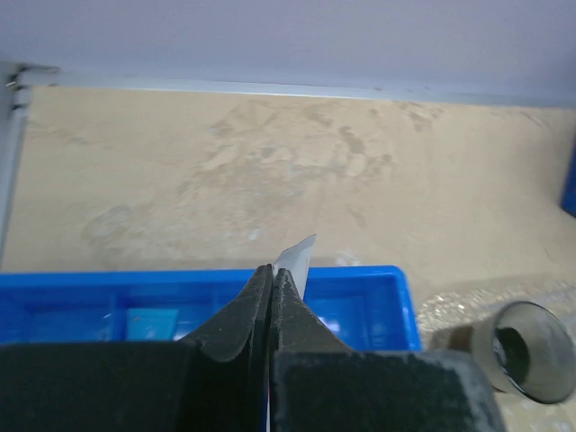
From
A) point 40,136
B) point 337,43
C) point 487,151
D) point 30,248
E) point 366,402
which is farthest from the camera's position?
point 487,151

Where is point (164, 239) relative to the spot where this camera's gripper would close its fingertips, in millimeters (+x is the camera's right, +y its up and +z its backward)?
(-131, 2, -227)

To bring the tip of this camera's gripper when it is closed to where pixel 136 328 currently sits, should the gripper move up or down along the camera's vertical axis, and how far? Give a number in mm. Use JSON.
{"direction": "down", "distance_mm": 75}

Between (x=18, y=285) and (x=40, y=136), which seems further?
(x=40, y=136)

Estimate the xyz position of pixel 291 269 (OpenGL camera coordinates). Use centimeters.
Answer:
(-0.1, -2.2, -15.1)

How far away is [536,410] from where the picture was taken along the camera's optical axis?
39.1 centimetres

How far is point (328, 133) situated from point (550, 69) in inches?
16.36

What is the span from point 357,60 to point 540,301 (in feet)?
1.34

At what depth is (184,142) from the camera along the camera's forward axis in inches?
16.85

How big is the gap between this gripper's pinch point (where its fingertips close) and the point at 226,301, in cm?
21.6

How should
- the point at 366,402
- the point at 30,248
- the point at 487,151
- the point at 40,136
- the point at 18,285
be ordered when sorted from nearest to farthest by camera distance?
the point at 366,402 < the point at 18,285 < the point at 30,248 < the point at 40,136 < the point at 487,151

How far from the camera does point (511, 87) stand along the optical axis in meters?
0.60

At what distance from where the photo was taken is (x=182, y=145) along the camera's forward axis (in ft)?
1.40

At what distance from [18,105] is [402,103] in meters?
0.51

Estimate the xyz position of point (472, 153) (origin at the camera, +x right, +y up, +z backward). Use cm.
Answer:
(27.2, 10.0, -53.1)

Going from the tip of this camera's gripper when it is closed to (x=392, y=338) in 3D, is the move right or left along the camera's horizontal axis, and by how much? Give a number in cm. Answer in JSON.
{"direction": "right", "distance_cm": 10.0}

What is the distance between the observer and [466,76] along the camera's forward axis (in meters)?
0.57

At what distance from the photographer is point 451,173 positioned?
505 millimetres

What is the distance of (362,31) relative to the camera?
18.15 inches

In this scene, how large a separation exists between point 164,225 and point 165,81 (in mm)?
207

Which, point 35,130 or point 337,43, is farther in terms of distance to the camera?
point 337,43

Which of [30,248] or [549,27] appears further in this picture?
[549,27]

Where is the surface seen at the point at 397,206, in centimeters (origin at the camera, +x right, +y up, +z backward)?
(13.6, 1.6, -46.0)

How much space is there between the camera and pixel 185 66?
465 millimetres

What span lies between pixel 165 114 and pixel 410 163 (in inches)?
13.22

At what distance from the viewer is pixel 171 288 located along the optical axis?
0.29 metres

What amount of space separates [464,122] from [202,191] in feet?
1.39
